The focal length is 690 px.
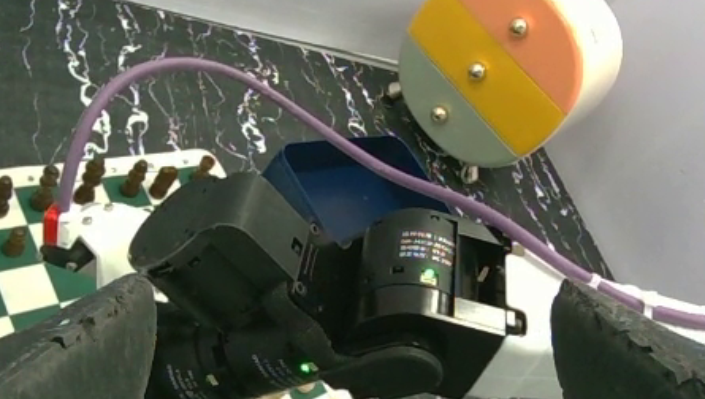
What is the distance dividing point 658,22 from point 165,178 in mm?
762

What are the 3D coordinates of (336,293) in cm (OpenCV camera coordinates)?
(-0.8, 4.6, 33.1)

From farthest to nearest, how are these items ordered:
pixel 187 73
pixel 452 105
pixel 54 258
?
pixel 452 105
pixel 187 73
pixel 54 258

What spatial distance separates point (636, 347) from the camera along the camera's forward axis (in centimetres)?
10.2

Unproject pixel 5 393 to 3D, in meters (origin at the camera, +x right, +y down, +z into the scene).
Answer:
(-0.044, 0.025, 0.086)

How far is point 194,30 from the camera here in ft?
2.678

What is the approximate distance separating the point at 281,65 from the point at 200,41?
10.6cm

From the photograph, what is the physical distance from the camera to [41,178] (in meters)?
0.539

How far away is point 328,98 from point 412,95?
113 millimetres

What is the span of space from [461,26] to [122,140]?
42.4cm

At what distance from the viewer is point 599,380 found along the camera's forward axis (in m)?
0.117

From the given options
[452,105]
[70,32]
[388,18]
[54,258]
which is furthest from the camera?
[388,18]

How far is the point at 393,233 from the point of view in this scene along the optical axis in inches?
12.77

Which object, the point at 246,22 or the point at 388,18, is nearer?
the point at 246,22

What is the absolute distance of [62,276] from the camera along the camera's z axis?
538 mm

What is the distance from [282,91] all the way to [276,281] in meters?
0.559

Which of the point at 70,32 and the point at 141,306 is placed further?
the point at 70,32

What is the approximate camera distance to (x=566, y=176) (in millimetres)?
1104

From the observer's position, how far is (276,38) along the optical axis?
91.6cm

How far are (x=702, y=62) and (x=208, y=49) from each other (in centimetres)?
66.5

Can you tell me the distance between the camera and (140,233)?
1.055 feet

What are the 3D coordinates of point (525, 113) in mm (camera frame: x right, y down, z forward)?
(207, -103, 820)

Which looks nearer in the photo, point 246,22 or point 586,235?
point 246,22
